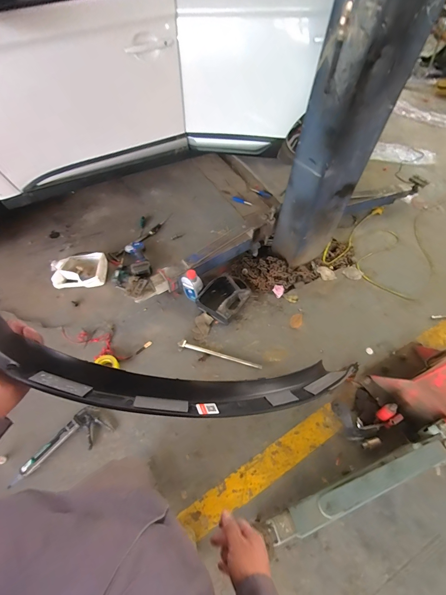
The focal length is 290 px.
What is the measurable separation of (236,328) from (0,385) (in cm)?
127.4

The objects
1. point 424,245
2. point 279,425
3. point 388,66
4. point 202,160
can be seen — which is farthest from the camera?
point 202,160

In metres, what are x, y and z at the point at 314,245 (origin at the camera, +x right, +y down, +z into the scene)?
(0.552, -0.314, 1.729)

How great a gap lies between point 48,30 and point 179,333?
4.749 feet

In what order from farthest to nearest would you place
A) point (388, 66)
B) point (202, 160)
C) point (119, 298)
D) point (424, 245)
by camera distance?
point (202, 160), point (424, 245), point (119, 298), point (388, 66)

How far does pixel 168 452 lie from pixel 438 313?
166.1cm

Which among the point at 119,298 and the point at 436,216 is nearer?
the point at 119,298

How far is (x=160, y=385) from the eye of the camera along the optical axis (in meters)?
0.388

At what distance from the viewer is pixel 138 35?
135.0 cm

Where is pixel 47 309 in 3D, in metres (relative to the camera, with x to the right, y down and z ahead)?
(-0.969, 0.067, 1.586)

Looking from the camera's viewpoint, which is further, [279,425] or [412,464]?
[279,425]

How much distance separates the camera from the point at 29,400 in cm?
122.8

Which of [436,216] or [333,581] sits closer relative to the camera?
[333,581]

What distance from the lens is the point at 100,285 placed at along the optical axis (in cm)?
164.1

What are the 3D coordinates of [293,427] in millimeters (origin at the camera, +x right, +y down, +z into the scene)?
(327, 606, 1336)

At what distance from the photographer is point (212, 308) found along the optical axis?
5.291ft

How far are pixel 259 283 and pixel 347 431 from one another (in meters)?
0.875

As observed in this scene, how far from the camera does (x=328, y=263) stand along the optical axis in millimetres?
1817

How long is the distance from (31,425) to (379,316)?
1828mm

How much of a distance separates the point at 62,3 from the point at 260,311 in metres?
1.617

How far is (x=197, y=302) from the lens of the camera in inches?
62.87

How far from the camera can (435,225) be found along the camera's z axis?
2.110 m

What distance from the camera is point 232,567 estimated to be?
419mm
